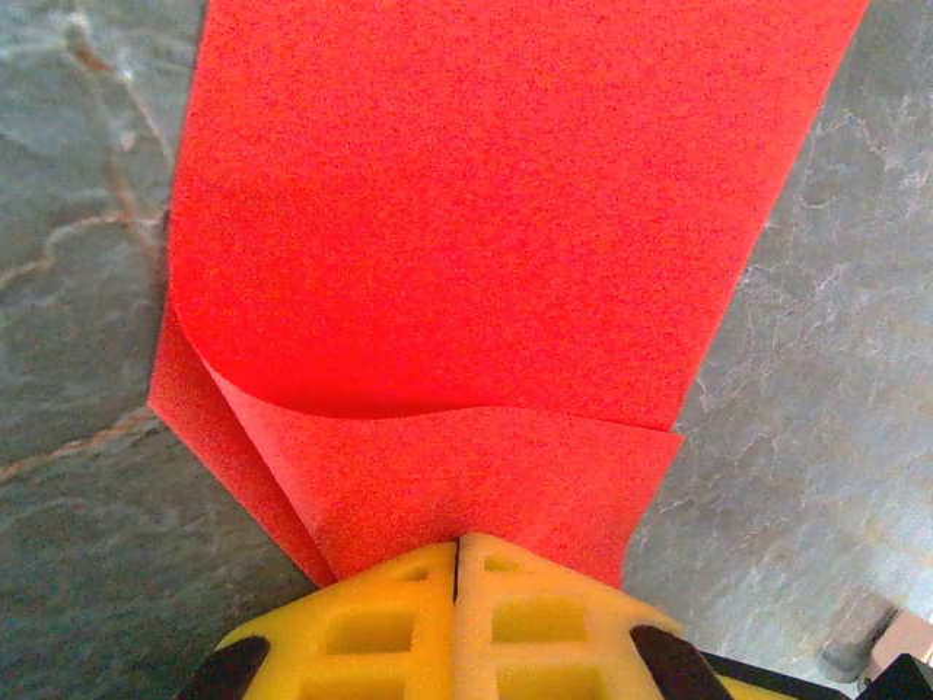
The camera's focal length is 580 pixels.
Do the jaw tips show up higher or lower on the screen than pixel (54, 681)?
higher
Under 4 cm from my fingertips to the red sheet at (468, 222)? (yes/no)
no
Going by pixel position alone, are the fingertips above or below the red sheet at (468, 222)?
below
